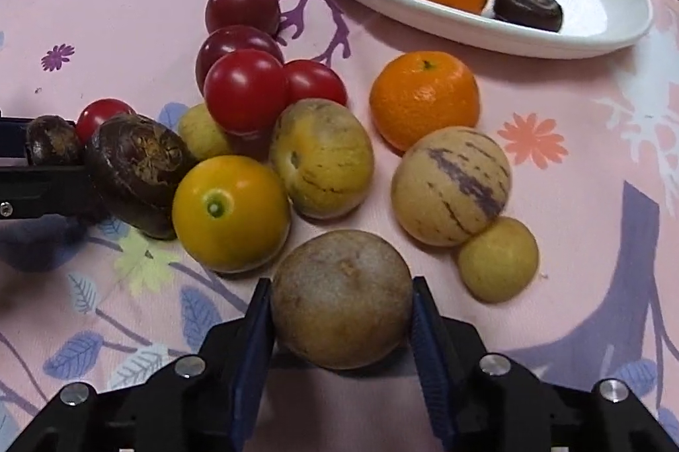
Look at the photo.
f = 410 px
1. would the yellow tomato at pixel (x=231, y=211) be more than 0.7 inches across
Yep
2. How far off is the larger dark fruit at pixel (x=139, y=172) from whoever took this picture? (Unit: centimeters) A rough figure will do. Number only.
12
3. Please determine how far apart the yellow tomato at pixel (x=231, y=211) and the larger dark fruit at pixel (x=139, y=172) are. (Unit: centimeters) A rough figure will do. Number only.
4
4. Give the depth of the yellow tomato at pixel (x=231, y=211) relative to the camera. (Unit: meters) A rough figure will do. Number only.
0.12
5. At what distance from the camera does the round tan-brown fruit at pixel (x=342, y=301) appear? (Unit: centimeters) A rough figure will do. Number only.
10
